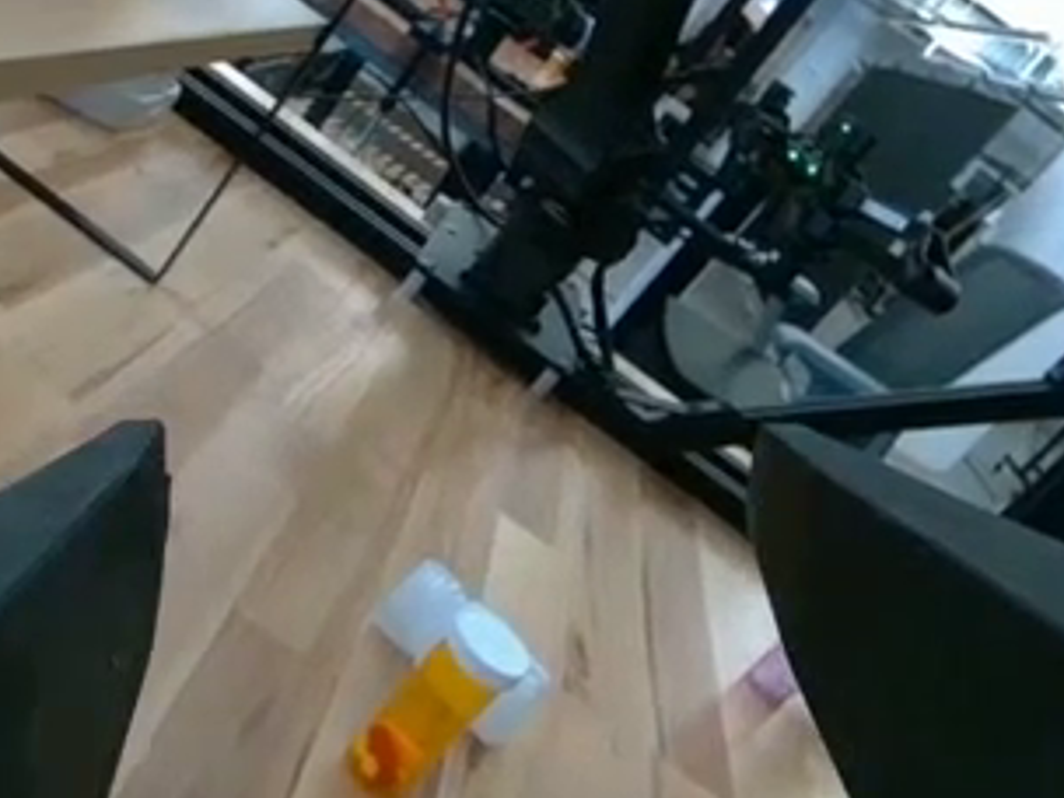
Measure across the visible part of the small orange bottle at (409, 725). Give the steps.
Actual size ≈ 6.7 cm
Edges: (356, 779), (507, 628)
Size in the image = √((507 - 356)² + (779 - 628)²) = 214 px
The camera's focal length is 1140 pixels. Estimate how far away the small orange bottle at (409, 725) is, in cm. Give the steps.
Depth = focal length · actual size / size in the image = 1140 · 6.7 / 214 = 35.7 cm
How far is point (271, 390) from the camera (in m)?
0.516
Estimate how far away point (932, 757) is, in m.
0.079
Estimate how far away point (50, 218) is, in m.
0.521
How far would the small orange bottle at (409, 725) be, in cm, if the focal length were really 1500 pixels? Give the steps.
Depth = focal length · actual size / size in the image = 1500 · 6.7 / 214 = 47.0 cm
